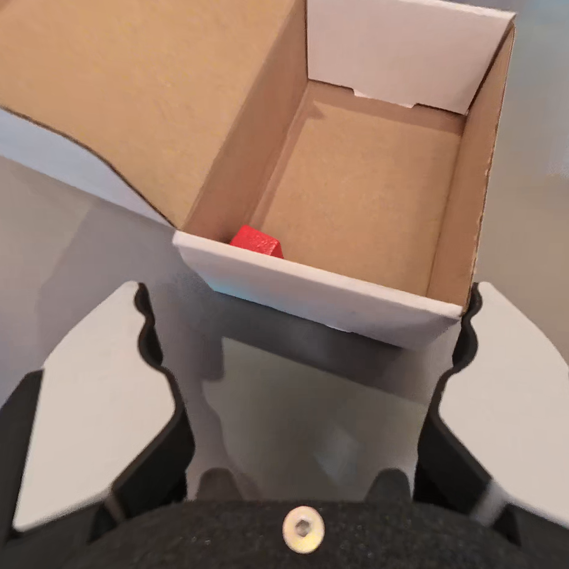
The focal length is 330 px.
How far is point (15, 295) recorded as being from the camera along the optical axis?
17.8 cm

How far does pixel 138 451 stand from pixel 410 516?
4.9 centimetres

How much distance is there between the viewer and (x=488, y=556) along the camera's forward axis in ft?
0.14

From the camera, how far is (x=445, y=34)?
0.553 ft

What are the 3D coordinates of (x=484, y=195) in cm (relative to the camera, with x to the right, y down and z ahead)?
(7.9, -3.4, 12.7)

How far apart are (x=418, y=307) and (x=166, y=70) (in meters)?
0.14

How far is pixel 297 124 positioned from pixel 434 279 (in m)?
0.12

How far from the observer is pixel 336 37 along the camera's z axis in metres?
0.19

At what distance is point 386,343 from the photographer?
0.16 m

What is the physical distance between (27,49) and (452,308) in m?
0.17

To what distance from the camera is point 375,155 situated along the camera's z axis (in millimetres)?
199

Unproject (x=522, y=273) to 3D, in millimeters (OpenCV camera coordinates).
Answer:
(128, -5, 169)

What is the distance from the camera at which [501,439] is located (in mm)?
61

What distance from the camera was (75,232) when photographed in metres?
0.19

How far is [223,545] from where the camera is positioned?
0.05 m

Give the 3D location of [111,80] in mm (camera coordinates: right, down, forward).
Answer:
(-64, -76, 135)
